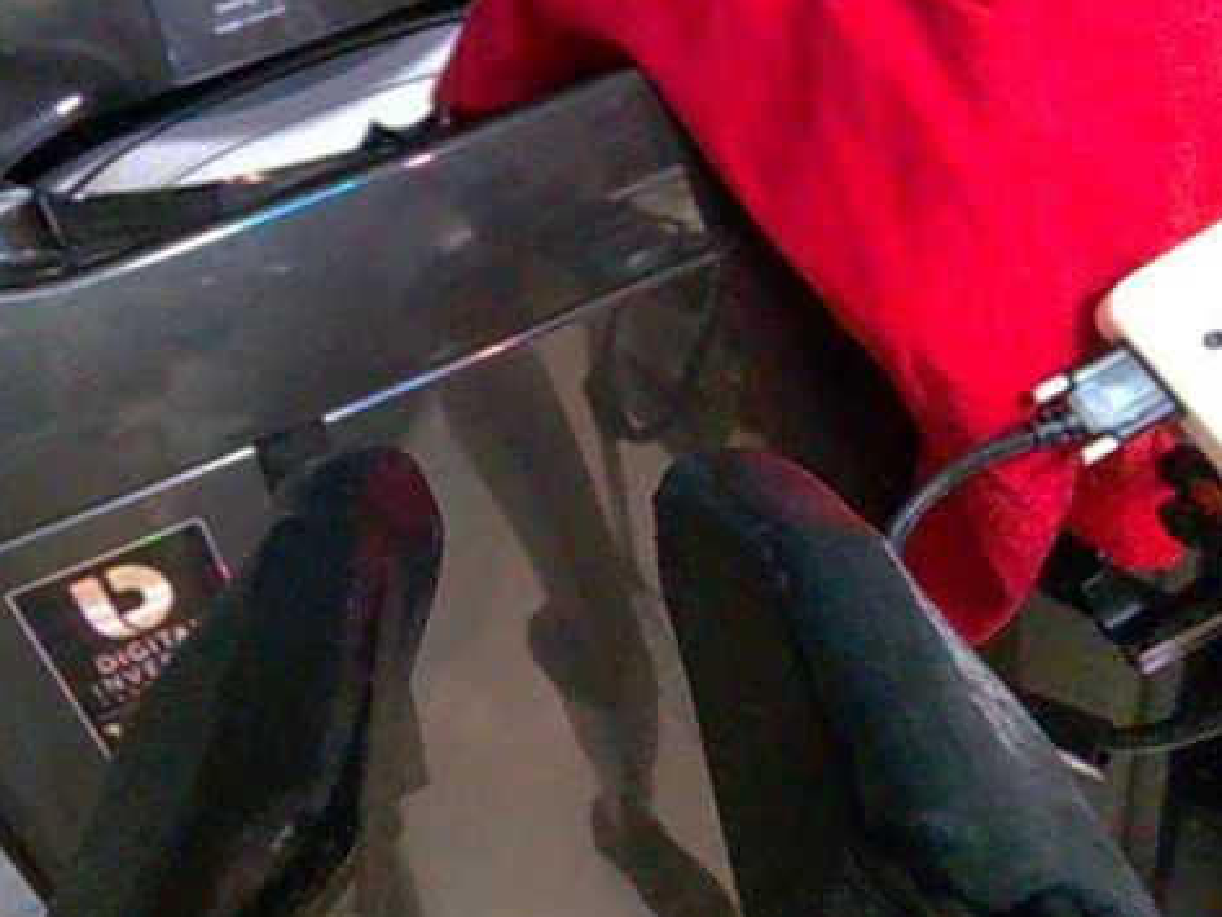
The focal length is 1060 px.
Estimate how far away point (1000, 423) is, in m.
0.263
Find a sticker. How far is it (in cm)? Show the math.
Position in the image: (107, 622)
Opposite edges: (55, 675), (224, 569)
Size in the image = sqrt((224 - 55)^2 + (675 - 569)^2) = 199 px
Physical size: about 4.6 cm
Distance = focal length * physical size / size in the image = 1060 * 4.6 / 199 = 24.5 cm
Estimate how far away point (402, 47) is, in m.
0.657
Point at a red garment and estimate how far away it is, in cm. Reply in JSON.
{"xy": [959, 27], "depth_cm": 25.0}
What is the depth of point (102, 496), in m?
0.232
